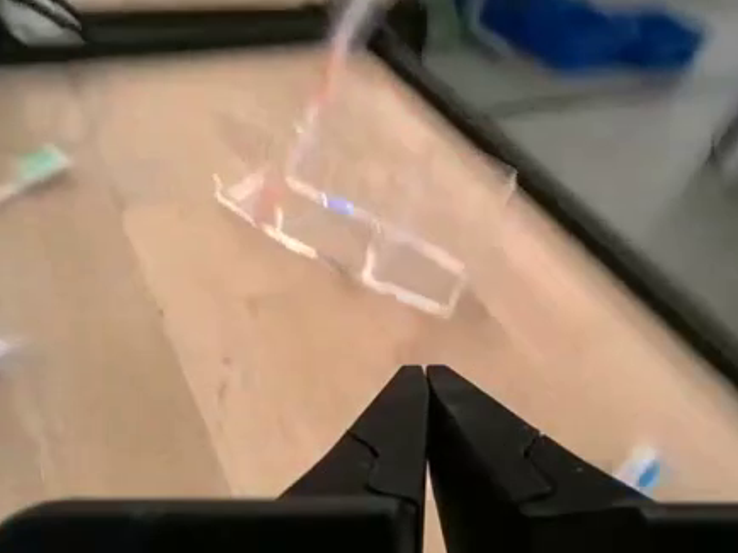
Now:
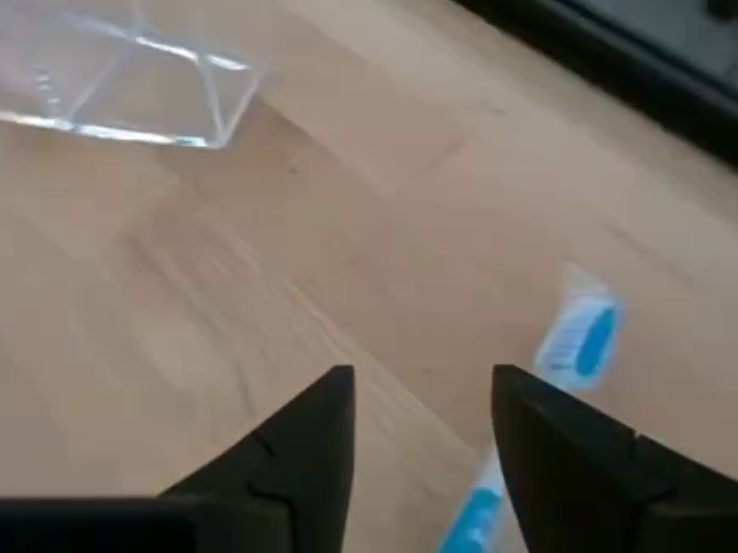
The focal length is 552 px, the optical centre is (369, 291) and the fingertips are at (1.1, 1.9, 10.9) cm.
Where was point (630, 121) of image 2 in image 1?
[686, 359]
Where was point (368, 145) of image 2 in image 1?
[530, 336]
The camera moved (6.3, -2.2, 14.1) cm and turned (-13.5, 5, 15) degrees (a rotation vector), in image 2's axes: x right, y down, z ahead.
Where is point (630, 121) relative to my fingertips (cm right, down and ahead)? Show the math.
Same point in image 1: (686, 359)
Lens distortion: small
Corrected for the turn = (686, 359) rotated by (13.5, -5, -15) degrees = (619, 154)
Parallax in y = 154 - 121 = 33 px
Pixels from centre = 154 - 291 = -137 px
Depth = (focal length * move down - pixels from centre * move ahead) / parallax = (552 * (-2.2) - (-137) * 14.1) / 33 = (-1214.4 - (-1931.7)) / 33 = 717.3 / 33 = 21.7 cm
Right of the camera = (x - centre x) * depth / focal length = (630 - 369) * 21.7 / 552 = 10.3 cm
Down from the camera = (y - centre y) * depth / focal length = (121 - 291) * 21.7 / 552 = -6.7 cm
From the fingertips = (right, down, depth) - fingertips = (10.3, -6.7, 21.7) - (1.1, 1.9, 10.9) = (9.2, -8.6, 10.8) cm
Between the fingers? no
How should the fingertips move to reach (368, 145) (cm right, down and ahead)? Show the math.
Same point in image 1: (530, 336)
Lens distortion: small
Corrected for the turn = (530, 336) rotated by (13.5, -5, -15) degrees = (471, 170)
Parallax in x = 471 - 368 = 103 px
Pixels from centre = 471 - 369 = 102 px
Depth = (focal length * move right - pixels from centre * move ahead) / parallax = (552 * 6.3 - 102 * 14.1) / 103 = (3477.6 - 1438.2) / 103 = 2039.4 / 103 = 19.8 cm
Right of the camera = (x - centre x) * depth / focal length = (368 - 369) * 19.8 / 552 = 0.0 cm
Down from the camera = (y - centre y) * depth / focal length = (145 - 291) * 19.8 / 552 = -5.2 cm
From the fingertips = (right, down, depth) - fingertips = (0.0, -5.2, 19.8) - (1.1, 1.9, 10.9) = (-1.1, -7.1, 8.9) cm
Between the fingers? no
